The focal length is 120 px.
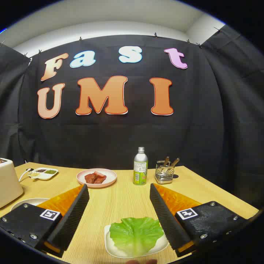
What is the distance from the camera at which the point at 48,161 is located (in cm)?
84.7

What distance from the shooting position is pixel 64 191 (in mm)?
390

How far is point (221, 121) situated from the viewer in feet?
2.259

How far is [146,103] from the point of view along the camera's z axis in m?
0.797

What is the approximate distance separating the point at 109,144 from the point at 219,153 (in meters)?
0.814

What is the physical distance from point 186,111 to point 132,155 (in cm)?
52.3

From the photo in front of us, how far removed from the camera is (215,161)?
0.703 meters

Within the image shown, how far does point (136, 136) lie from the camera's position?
81.6 centimetres

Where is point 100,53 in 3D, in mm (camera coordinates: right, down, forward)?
(-243, -772, 782)

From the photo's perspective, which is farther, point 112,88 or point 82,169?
point 112,88

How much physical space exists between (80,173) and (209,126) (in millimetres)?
903

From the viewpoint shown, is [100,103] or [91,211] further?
[100,103]

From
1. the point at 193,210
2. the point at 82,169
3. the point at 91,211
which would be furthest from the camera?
the point at 82,169

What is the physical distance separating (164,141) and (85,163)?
60.3cm

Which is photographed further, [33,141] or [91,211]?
[33,141]

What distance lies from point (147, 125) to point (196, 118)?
1.262ft

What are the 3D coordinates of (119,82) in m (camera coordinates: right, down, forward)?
(-0.082, -0.405, 0.783)

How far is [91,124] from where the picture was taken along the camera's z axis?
81.1cm

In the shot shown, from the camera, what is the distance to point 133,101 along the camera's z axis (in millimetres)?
797

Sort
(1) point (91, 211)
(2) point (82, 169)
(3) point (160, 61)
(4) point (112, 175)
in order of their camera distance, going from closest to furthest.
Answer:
(1) point (91, 211)
(4) point (112, 175)
(2) point (82, 169)
(3) point (160, 61)

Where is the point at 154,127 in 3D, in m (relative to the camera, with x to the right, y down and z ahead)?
(0.154, -0.034, 0.810)

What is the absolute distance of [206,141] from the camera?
74.7 cm

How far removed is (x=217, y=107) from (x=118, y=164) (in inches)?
34.50
